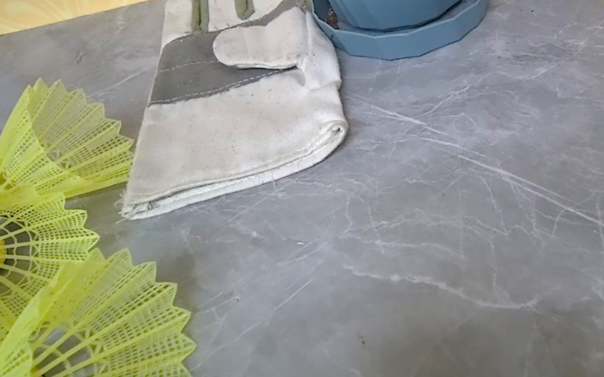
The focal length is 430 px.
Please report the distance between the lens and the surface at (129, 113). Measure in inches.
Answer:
13.6 in.
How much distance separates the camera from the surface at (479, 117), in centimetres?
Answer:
23.1 cm.
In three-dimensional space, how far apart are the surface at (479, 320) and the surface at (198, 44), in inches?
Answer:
11.4 in.
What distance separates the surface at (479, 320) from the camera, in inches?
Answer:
6.5 in.
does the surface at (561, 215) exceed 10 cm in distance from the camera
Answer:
Yes.
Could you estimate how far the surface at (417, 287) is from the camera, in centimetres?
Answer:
18.4 cm.
